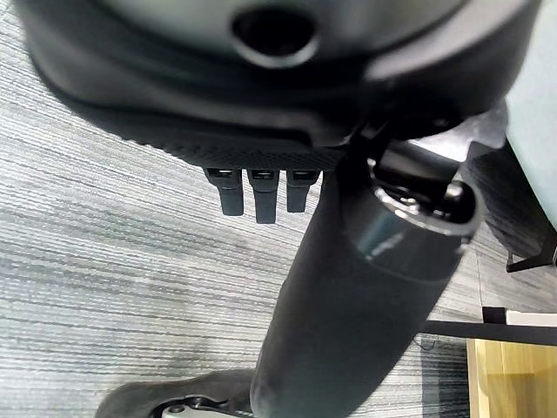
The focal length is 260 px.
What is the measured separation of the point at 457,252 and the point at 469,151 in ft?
0.07

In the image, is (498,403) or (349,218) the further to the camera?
(498,403)

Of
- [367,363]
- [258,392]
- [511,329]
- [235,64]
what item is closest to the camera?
[235,64]

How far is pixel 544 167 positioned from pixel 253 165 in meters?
0.69

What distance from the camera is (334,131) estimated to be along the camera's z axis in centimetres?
5.6

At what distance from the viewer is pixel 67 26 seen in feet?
0.12

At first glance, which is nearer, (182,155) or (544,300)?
(182,155)

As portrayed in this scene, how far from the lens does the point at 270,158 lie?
7.3 centimetres

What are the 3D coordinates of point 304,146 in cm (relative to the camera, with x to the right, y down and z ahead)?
(0.3, -1.8, 6.5)

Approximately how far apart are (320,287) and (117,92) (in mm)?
57

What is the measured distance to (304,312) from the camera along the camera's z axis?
0.07m

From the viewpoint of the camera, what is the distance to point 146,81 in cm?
4.5

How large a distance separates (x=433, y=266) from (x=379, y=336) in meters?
0.02

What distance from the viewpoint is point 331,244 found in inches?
2.36

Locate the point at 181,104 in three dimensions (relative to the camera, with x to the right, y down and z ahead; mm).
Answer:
(-20, -21, 49)

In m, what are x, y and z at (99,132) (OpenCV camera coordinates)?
(-0.197, -0.089, 0.272)

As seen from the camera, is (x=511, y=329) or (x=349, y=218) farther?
(x=511, y=329)

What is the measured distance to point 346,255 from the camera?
0.187 ft

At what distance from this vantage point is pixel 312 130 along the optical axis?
5.6cm

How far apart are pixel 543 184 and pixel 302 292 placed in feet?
2.41

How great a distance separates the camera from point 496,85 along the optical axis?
0.05m

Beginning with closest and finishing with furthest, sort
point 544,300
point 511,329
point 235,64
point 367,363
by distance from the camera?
point 235,64, point 367,363, point 511,329, point 544,300

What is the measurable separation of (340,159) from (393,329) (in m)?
0.04
